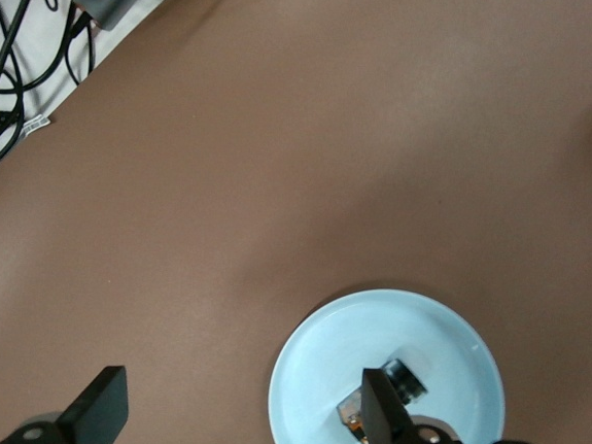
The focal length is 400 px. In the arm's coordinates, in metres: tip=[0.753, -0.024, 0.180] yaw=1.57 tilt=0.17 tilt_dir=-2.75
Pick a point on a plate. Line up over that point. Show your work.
Plate: pixel (328, 359)
Where the gripper would land: (272, 325)
Gap right in the image ≈ 0.047 m
Gap up in the image ≈ -0.028 m
Image right, in the arm's axes = (cos(yaw), sin(yaw)) = (cos(1.57), sin(1.57)) = (0.001, 1.000)
Image up, in the arm's axes = (-sin(yaw), cos(yaw)) = (-1.000, 0.001)
Move = gap right × image right + gap up × image up = 0.047 × (0.001, 1.000) + (-0.028) × (-1.000, 0.001) = (0.028, 0.047) m
New position = tip + move = (0.753, -0.024) + (0.028, 0.047) = (0.781, 0.023) m
Distance to move = √(0.028² + 0.047²) = 0.055 m
Lined up already (within 0.02 m)? 0.055 ≥ 0.02, so no
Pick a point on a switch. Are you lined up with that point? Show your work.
Switch: pixel (403, 380)
Where the gripper would land: (272, 325)
Gap right in the image ≈ 0.103 m
Gap up in the image ≈ -0.041 m
Image right, in the arm's axes = (cos(yaw), sin(yaw)) = (cos(1.57), sin(1.57)) = (0.001, 1.000)
Image up, in the arm's axes = (-sin(yaw), cos(yaw)) = (-1.000, 0.001)
Move = gap right × image right + gap up × image up = 0.103 × (0.001, 1.000) + (-0.041) × (-1.000, 0.001) = (0.041, 0.103) m
New position = tip + move = (0.753, -0.024) + (0.041, 0.103) = (0.794, 0.079) m
Distance to move = √(0.041² + 0.103²) = 0.111 m
Lined up (within 0.02 m)? 0.111 ≥ 0.02, so no
